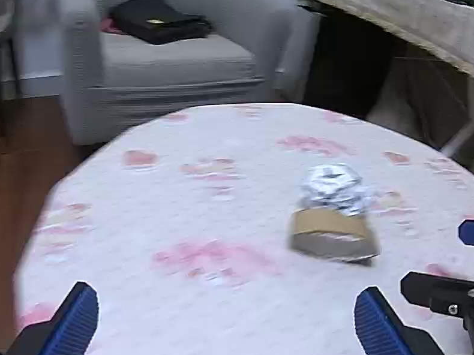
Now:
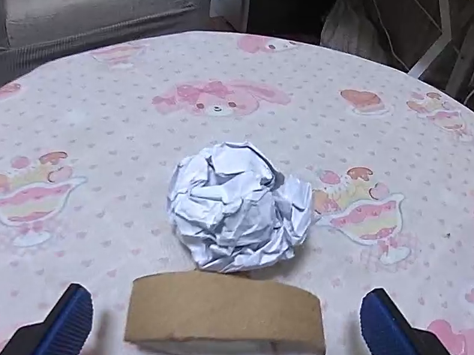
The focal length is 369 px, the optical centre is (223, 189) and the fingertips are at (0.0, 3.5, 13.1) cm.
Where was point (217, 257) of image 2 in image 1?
[330, 209]
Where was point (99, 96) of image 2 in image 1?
[244, 133]
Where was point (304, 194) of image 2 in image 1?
[368, 192]
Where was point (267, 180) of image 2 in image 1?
[355, 179]
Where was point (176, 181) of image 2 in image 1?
[307, 176]
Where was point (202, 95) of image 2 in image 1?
[305, 143]
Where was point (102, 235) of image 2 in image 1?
[264, 201]
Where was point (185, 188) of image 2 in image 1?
[313, 179]
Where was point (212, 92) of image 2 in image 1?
[310, 142]
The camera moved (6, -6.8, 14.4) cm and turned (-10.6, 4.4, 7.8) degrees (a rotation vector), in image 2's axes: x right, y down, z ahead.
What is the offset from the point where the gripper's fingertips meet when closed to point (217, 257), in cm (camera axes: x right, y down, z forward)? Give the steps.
Same point in image 1: (330, 209)
Lens distortion: small
Corrected for the turn = (330, 209) rotated by (10.6, -4.4, -7.8) degrees = (298, 128)
Parallax in y = 128 - 257 = -129 px
Pixels from centre = 128 - 189 = -61 px
Depth = (focal length · move down - pixels from centre · move ahead) / parallax = (369 · (-6.8) - (-61) · 14.4) / (-129) = (-2509.2 - (-878.4)) / (-129) = -1630.8 / (-129) = 12.6 cm
Right of the camera = (x - centre x) · depth / focal length = (217 - 223) · 12.6 / 369 = -0.2 cm
Down from the camera = (y - centre y) · depth / focal length = (257 - 189) · 12.6 / 369 = 2.3 cm
Offset = (right, down, depth) - fingertips = (-0.2, 2.3, 12.6) - (0.0, 3.5, 13.1) = (-0.2, -1.2, -0.5) cm
If I closed now, would that point be between the fingertips? maybe
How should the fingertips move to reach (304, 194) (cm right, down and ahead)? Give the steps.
Same point in image 1: (368, 192)
Lens distortion: small
Corrected for the turn = (368, 192) rotated by (10.6, -4.4, -7.8) degrees = (333, 106)
Parallax in y = 106 - 194 = -88 px
Pixels from centre = 106 - 189 = -83 px
Depth = (focal length · move down - pixels from centre · move ahead) / parallax = (369 · (-6.8) - (-83) · 14.4) / (-88) = (-2509.2 - (-1195.2)) / (-88) = -1314 / (-88) = 14.9 cm
Right of the camera = (x - centre x) · depth / focal length = (304 - 223) · 14.9 / 369 = 3.3 cm
Down from the camera = (y - centre y) · depth / focal length = (194 - 189) · 14.9 / 369 = 0.2 cm
Offset = (right, down, depth) - fingertips = (3.3, 0.2, 14.9) - (0.0, 3.5, 13.1) = (3.3, -3.3, 1.8) cm
If I closed now, would that point be between the fingertips? no
